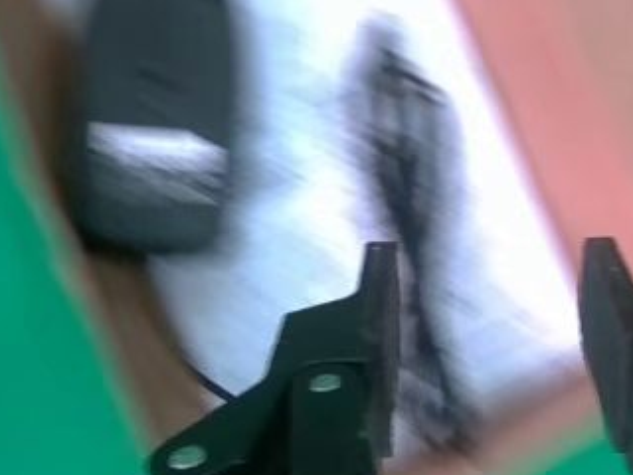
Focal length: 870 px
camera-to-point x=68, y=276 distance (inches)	12.2
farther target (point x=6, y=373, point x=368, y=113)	point x=368, y=113
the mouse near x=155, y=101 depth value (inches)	11.7
